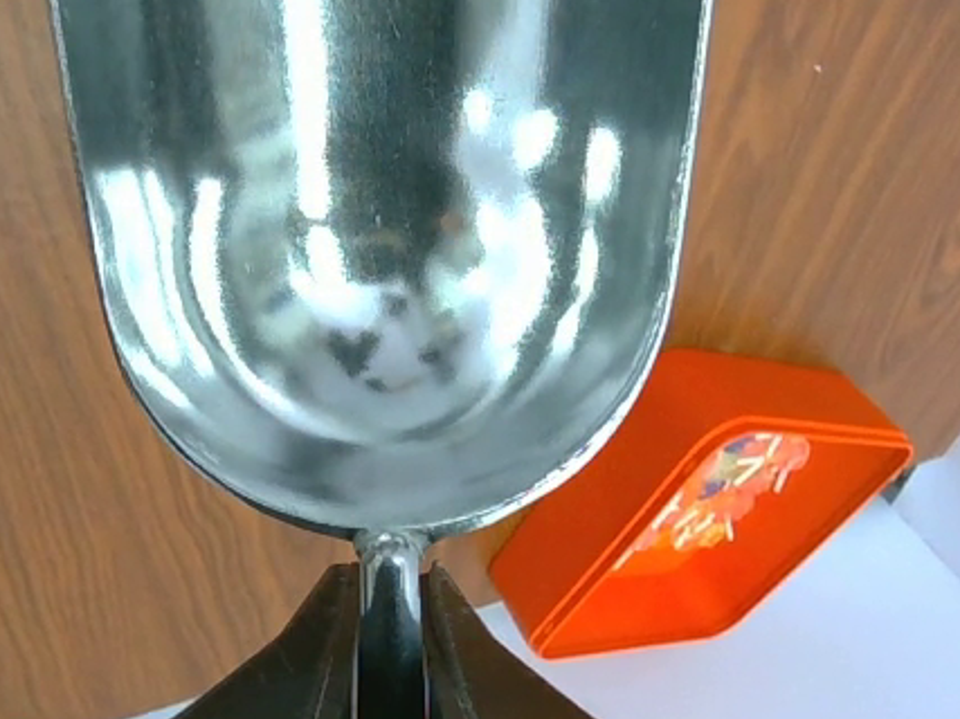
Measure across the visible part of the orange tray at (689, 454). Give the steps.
Physical size: about 22.2 cm
Edge pixels: (541, 652), (823, 371)
Apparent size = sqrt((823 - 541)^2 + (652 - 371)^2) = 398 px
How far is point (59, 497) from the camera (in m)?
0.345
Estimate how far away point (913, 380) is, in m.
0.561
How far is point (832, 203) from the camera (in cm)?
39.8
